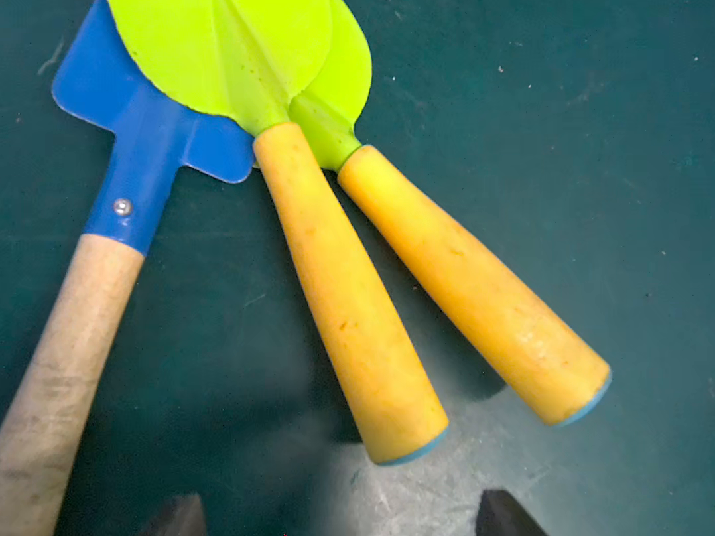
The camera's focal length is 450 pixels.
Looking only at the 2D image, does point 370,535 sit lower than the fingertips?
yes
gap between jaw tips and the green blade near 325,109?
110 mm
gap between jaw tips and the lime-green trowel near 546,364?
68 mm
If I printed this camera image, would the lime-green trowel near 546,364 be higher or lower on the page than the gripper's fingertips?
higher
